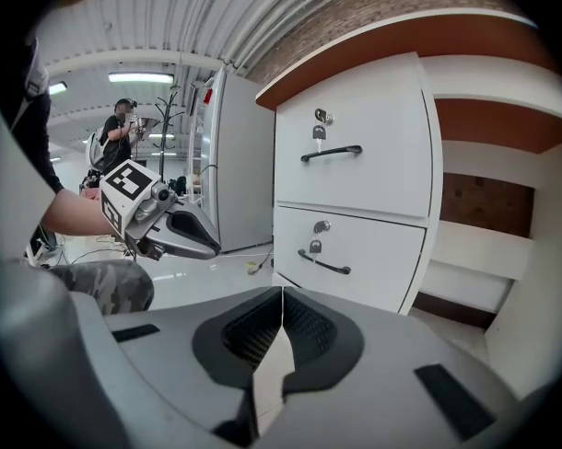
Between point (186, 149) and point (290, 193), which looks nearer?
point (290, 193)

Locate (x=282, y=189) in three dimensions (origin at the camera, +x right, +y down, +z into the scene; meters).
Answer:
(0.003, -0.084, 0.325)

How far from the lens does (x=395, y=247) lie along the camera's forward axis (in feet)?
0.522

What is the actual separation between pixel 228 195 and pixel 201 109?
6.374ft

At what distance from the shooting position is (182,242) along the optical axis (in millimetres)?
176

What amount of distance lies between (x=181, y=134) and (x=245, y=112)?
5579 mm

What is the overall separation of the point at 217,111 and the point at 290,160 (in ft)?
3.264

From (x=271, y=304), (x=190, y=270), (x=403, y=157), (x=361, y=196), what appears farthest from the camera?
(x=190, y=270)

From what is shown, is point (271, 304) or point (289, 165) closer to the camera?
point (271, 304)

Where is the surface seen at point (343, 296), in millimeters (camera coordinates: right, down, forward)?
(114, 135, 231)

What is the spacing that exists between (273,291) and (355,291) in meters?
0.185

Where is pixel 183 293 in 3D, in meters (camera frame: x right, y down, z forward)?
(-0.495, 0.358, 0.594)

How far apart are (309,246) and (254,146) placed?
108.4 centimetres

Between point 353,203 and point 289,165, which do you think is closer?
point 353,203

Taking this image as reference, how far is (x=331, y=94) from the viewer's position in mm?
190

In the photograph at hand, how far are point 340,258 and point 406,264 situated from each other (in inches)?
4.17

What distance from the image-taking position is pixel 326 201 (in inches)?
9.31

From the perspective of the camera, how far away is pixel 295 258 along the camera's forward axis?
12.56 inches

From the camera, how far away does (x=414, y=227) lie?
13.8 centimetres

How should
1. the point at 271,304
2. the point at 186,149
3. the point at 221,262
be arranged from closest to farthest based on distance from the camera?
the point at 271,304 < the point at 221,262 < the point at 186,149

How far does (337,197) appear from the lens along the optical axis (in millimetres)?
219

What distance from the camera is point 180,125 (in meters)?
3.611

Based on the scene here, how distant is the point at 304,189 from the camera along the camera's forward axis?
271 mm
